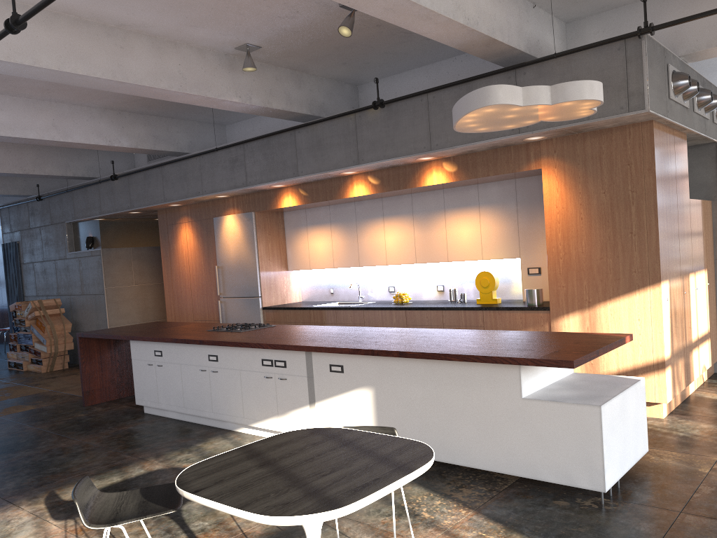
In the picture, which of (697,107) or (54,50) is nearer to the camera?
(54,50)

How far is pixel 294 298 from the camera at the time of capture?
377 inches

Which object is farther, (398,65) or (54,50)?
(398,65)

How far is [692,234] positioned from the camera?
6.53 metres

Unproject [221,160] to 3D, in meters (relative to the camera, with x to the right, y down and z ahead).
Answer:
(-2.27, -1.70, 8.62)

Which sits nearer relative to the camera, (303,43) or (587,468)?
(587,468)

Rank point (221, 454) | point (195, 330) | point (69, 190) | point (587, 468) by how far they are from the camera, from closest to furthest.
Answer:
1. point (221, 454)
2. point (587, 468)
3. point (195, 330)
4. point (69, 190)

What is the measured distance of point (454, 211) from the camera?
7.53 meters

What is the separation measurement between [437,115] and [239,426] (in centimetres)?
376

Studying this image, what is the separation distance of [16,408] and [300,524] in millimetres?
7969

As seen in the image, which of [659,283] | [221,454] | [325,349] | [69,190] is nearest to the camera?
[221,454]

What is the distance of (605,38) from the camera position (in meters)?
6.26

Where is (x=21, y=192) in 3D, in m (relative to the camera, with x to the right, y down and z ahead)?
(-7.64, -1.88, 13.02)

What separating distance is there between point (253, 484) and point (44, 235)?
1214cm

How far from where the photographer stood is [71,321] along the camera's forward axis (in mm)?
11914

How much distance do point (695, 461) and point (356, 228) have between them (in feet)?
17.1

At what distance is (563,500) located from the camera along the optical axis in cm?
408

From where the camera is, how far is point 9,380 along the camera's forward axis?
10611mm

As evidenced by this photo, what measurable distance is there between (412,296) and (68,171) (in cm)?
690

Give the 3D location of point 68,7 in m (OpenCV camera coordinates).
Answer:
(-2.68, -2.33, 5.25)

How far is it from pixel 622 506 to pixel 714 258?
447 centimetres

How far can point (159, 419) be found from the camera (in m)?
7.04

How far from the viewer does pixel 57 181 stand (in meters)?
13.6
